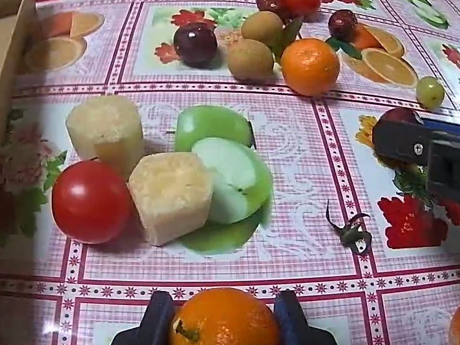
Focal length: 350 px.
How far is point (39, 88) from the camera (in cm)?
18.9
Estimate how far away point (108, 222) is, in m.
0.12
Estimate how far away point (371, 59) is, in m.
0.23
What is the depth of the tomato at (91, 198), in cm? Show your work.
Physical size ≈ 3.1 cm
Edges: (91, 160), (91, 243)
Apparent size = 243 - 160 = 83 px
Distance from the camera = focal length · physical size / apparent size = 350 · 3.1 / 83 = 13.1 cm
